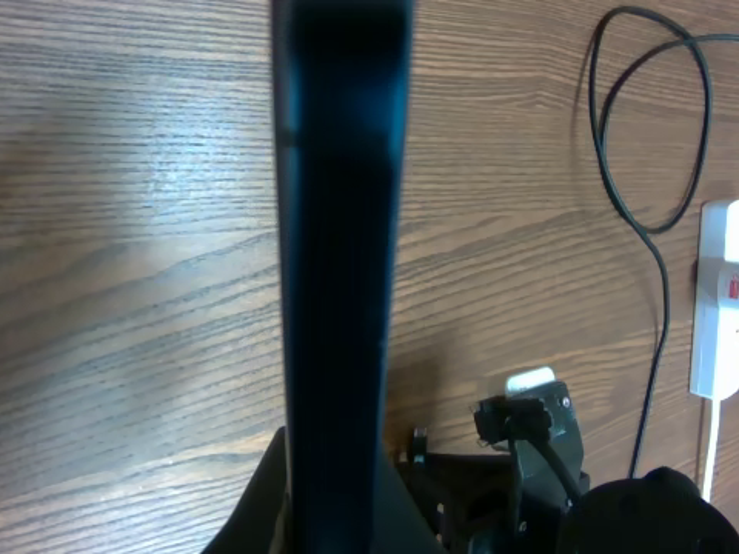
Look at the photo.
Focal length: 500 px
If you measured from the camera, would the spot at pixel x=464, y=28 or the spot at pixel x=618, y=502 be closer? The spot at pixel x=618, y=502.
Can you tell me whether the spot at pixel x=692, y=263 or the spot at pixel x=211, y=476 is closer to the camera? The spot at pixel x=211, y=476.
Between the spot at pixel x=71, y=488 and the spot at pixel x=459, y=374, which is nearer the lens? The spot at pixel x=71, y=488.
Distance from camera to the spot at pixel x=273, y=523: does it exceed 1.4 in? Yes.
